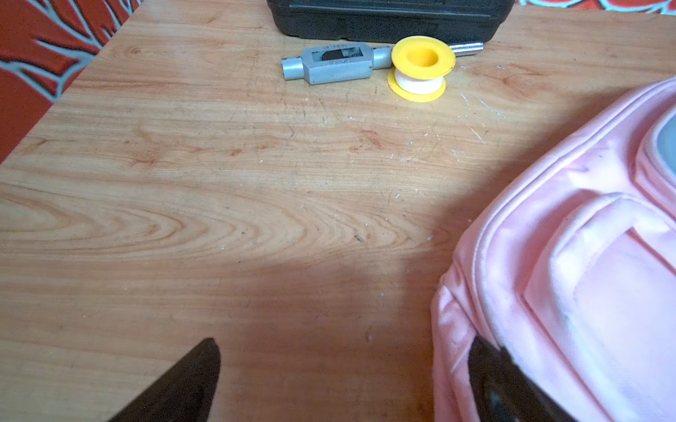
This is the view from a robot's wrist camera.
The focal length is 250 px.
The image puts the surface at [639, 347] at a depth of 5in.
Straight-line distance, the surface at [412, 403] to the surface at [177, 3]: 18in.
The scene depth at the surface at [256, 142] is 9in.
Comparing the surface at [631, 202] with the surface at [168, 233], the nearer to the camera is the surface at [631, 202].
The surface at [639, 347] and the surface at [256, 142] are 10in apart.
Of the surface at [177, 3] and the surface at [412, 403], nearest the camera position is the surface at [412, 403].
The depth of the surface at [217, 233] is 7in.
